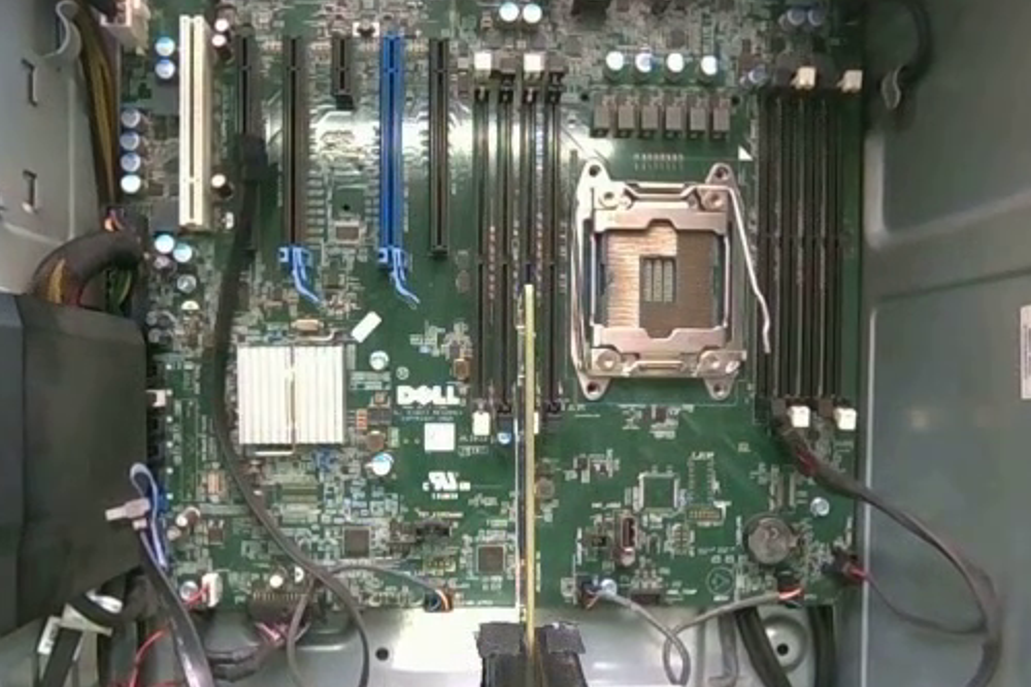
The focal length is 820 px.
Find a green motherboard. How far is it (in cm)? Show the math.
Location: (617, 141)
Endpoints: (154, 272), (857, 260)
Apparent span = sqrt((857 - 154)^2 + (272 - 260)^2) = 703 px
Actual span ≈ 30.6 cm
Distance = focal length * actual span / apparent span = 820 * 30.6 / 703 = 35.7 cm
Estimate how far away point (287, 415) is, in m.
0.346
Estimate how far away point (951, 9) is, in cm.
30.2
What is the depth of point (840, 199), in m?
0.356
